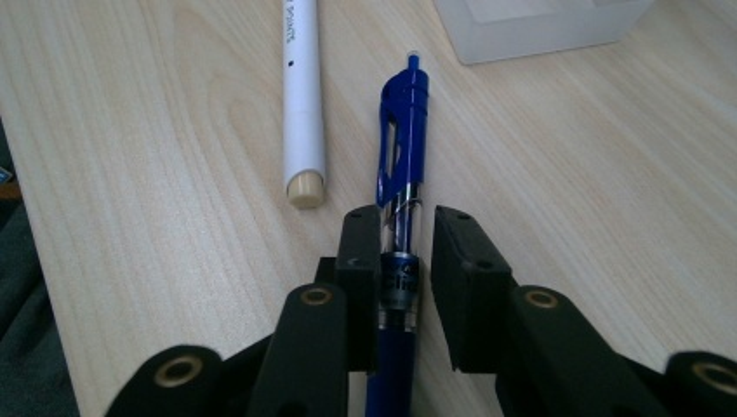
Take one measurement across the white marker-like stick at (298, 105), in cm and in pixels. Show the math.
Real size ≈ 1.2 cm
Edge pixels: (284, 105), (320, 105)
Apparent size = 320 - 284 = 36 px
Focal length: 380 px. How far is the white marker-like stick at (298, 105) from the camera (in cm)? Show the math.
Depth = focal length · real size / apparent size = 380 · 1.2 / 36 = 12.7 cm
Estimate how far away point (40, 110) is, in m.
0.129
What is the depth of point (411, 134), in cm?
9.9
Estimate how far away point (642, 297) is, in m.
0.113
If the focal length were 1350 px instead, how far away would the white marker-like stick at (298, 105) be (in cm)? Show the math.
Depth = focal length · real size / apparent size = 1350 · 1.2 / 36 = 45.0 cm
